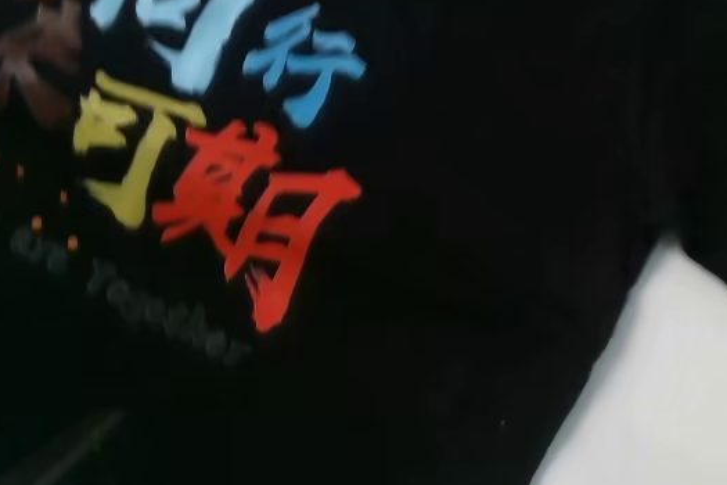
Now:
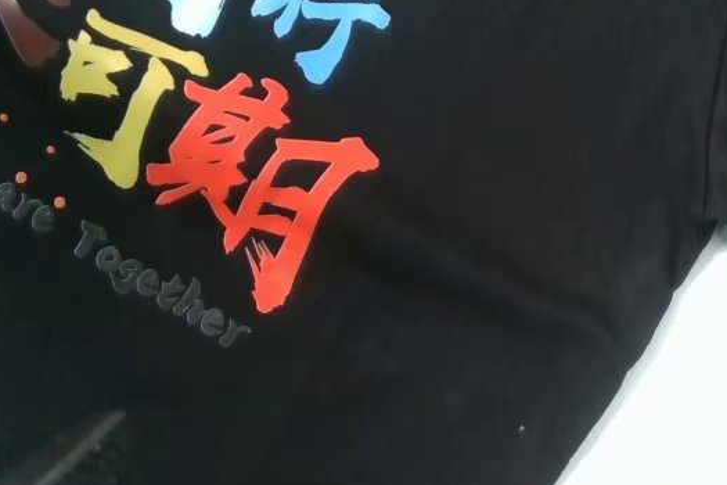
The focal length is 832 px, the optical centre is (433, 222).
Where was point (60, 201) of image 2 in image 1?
[73, 242]
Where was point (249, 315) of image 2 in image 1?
[250, 334]
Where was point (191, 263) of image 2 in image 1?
[195, 290]
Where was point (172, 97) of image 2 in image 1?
[175, 144]
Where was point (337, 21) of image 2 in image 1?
[319, 72]
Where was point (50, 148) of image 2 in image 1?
[63, 196]
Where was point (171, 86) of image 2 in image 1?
[173, 134]
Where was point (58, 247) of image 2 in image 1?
[71, 283]
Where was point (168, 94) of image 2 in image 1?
[171, 142]
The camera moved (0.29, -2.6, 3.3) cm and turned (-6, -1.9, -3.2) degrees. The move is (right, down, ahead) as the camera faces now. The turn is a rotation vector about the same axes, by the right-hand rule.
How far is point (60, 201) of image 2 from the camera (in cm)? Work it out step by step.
In image 1: (73, 242)
Lens distortion: small
Corrected for the turn = (73, 242) rotated by (6, 1.9, 3.2) degrees = (106, 136)
Disparity in y = 136 - 201 = -65 px
Pixels from centre = 136 - 222 = -86 px
Depth = (focal length · move down - pixels from centre · move ahead) / disparity = (832 · (-2.6) - (-86) · 3.3) / (-65) = (-2163.2 - (-283.8)) / (-65) = -1879.4 / (-65) = 28.9 cm
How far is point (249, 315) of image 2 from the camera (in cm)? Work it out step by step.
In image 1: (250, 334)
Lens distortion: small
Corrected for the turn = (250, 334) rotated by (6, 1.9, 3.2) degrees = (277, 236)
Disparity in y = 236 - 315 = -79 px
Pixels from centre = 236 - 222 = 14 px
Depth = (focal length · move down - pixels from centre · move ahead) / disparity = (832 · (-2.6) - 14 · 3.3) / (-79) = (-2163.2 - 46.2) / (-79) = -2209.4 / (-79) = 28.0 cm
